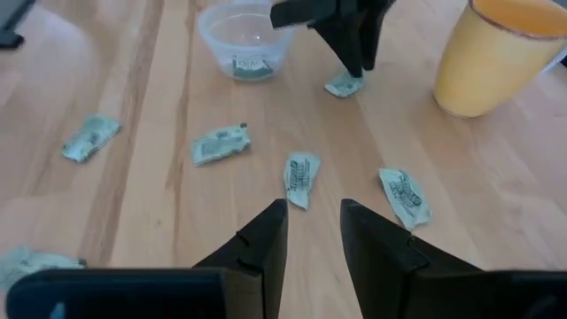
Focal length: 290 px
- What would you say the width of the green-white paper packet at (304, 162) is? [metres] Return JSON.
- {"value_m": 0.026}
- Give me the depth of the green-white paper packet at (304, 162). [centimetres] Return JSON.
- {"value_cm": 26.6}
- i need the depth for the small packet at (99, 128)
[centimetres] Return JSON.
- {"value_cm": 27.8}
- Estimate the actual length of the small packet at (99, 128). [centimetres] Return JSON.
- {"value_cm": 5.1}
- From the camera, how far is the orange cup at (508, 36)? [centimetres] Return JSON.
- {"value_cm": 23.0}
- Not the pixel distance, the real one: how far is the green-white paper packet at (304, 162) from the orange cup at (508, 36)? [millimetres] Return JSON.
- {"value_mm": 197}
